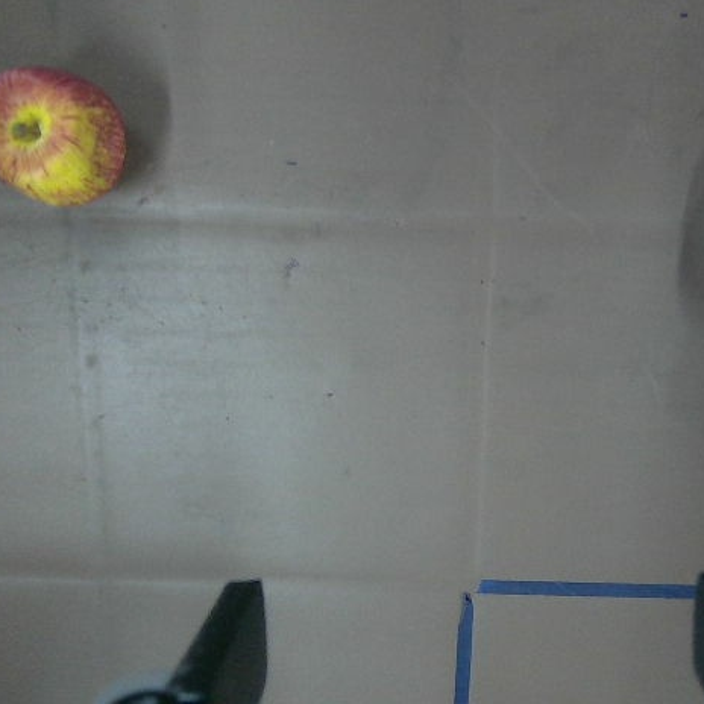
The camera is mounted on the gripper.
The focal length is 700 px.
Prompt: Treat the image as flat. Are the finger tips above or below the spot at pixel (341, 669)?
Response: above

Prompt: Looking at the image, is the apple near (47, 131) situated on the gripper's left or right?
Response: left

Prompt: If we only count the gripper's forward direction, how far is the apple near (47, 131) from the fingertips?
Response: approx. 209 millimetres

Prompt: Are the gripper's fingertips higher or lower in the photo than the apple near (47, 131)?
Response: lower

